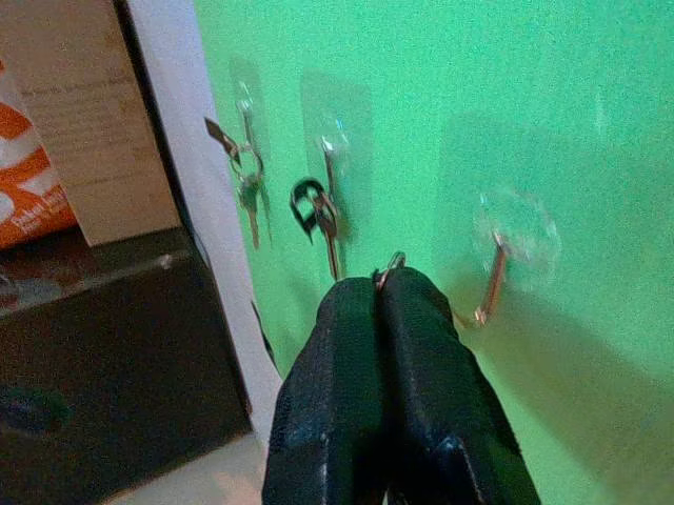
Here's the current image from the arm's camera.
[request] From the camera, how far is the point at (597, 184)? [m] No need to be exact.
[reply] roughly 0.08 m
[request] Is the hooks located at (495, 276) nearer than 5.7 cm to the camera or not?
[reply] no
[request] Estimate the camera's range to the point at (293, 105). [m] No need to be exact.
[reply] roughly 0.19 m
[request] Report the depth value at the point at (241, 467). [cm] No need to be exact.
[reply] roughly 93 cm
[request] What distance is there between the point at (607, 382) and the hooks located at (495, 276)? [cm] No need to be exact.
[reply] roughly 3 cm
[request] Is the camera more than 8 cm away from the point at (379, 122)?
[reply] yes
